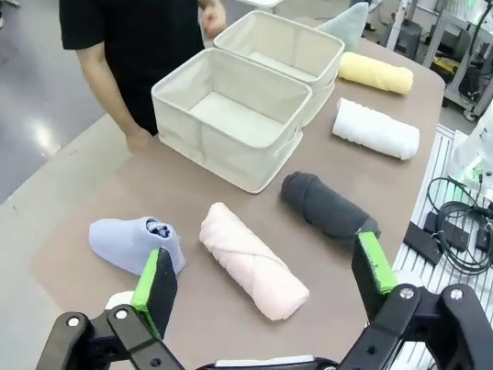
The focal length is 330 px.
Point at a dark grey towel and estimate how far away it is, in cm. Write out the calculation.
Pixel: (323, 208)
Edges: (317, 227), (340, 196)
Apparent size = sqrt((340 - 317)^2 + (227 - 196)^2) = 39 px
True size: about 7.1 cm
Distance = focal length * true size / apparent size = 330 * 7.1 / 39 = 60.1 cm
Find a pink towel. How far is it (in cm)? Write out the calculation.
Pixel: (256, 268)
Edges: (233, 276), (266, 246)
Apparent size = sqrt((266 - 233)^2 + (276 - 246)^2) = 45 px
True size: about 7.4 cm
Distance = focal length * true size / apparent size = 330 * 7.4 / 45 = 54.3 cm
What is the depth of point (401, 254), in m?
0.724
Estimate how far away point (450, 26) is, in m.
2.451
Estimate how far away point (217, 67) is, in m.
0.785
